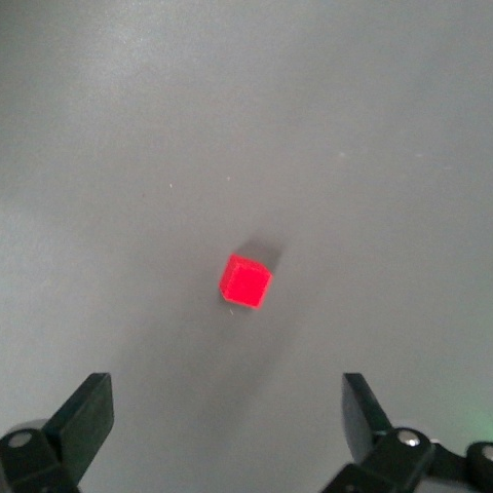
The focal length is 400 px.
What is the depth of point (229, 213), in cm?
37.7
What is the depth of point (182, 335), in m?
0.394
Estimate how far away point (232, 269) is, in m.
0.365
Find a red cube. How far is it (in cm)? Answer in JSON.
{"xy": [245, 277], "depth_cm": 35.8}
